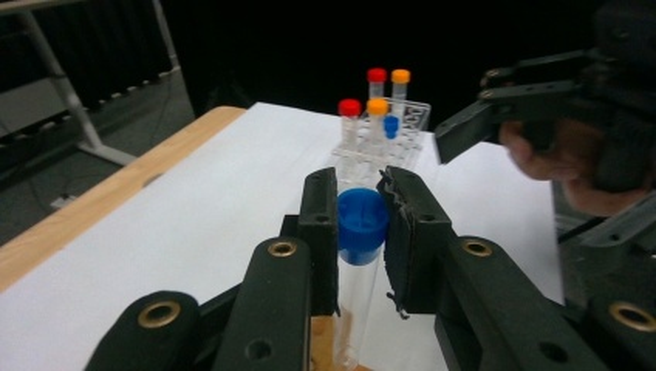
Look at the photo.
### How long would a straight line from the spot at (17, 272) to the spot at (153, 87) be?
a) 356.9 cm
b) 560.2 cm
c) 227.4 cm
c

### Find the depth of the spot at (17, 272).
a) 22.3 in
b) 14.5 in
b

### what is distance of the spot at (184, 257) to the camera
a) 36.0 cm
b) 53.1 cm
a

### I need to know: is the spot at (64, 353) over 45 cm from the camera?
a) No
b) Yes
a

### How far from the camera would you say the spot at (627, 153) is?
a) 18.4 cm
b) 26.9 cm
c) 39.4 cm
a

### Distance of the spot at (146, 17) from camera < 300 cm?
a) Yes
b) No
a

